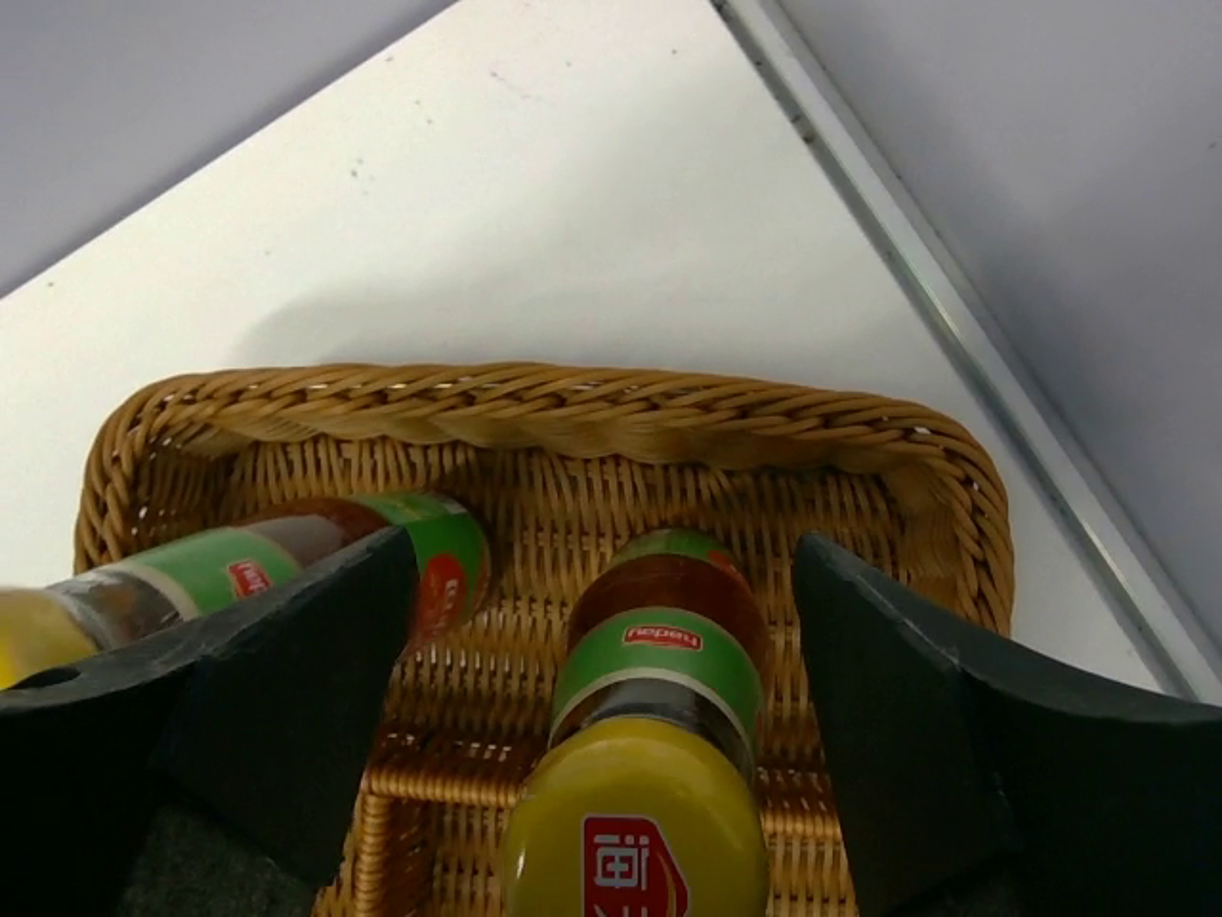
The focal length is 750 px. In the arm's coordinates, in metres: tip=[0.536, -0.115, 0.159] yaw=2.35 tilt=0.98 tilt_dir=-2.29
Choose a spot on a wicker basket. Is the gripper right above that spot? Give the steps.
Wicker basket: at (575, 459)
Going straight down, the gripper lands at: (643, 542)
Gap right in the image ≈ -0.028 m
Gap up in the image ≈ 0.031 m
Image right, in the arm's axes = (cos(yaw), sin(yaw)) = (cos(2.35), sin(2.35)) = (-0.703, 0.711)
Image up, in the arm's axes = (-sin(yaw), cos(yaw)) = (-0.711, -0.703)
Move = gap right * image right + gap up * image up = -0.028 * (-0.703, 0.711) + 0.031 * (-0.711, -0.703) = (-0.002, -0.042) m
New position = tip + move = (0.536, -0.115) + (-0.002, -0.042) = (0.534, -0.157) m
Length of the move = sqrt((-0.002)^2 + (-0.042)^2) = 0.042 m
Lined up (within 0.02 m)? 0.042 >= 0.02, so no
